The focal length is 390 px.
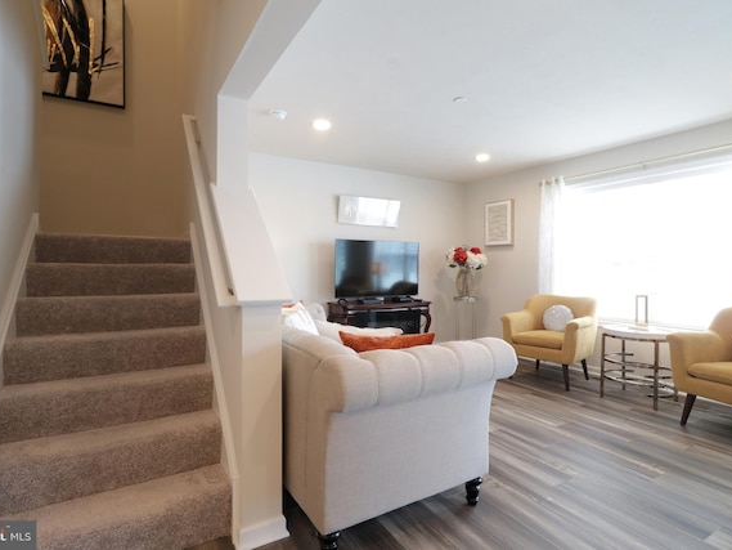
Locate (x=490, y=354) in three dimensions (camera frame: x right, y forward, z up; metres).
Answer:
(0.55, 1.75, -0.36)

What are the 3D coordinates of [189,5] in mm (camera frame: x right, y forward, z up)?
(-1289, 2821, 1962)

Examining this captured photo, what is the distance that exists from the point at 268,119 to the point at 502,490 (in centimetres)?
320

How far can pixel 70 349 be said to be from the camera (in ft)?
6.06

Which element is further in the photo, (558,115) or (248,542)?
(558,115)

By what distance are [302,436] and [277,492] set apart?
0.28 meters

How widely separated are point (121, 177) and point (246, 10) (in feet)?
8.12

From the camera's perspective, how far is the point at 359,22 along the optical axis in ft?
6.80

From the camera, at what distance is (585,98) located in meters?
2.97

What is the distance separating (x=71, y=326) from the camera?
203 cm

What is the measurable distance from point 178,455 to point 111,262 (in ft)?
5.16

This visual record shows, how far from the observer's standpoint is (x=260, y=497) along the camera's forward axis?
160cm

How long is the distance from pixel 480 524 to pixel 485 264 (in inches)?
154

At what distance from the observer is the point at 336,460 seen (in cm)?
150

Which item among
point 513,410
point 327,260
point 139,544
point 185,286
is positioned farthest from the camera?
point 327,260

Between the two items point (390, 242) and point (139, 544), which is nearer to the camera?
point (139, 544)

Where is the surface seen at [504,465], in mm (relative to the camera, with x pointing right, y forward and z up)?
(804, 2282, -1105)

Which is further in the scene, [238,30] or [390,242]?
[390,242]

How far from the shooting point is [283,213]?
14.8 feet

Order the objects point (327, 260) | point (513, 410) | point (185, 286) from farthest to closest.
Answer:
1. point (327, 260)
2. point (513, 410)
3. point (185, 286)

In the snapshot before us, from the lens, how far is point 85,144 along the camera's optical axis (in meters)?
3.17

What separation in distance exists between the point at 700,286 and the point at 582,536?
10.3 ft

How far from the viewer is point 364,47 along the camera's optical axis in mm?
2293
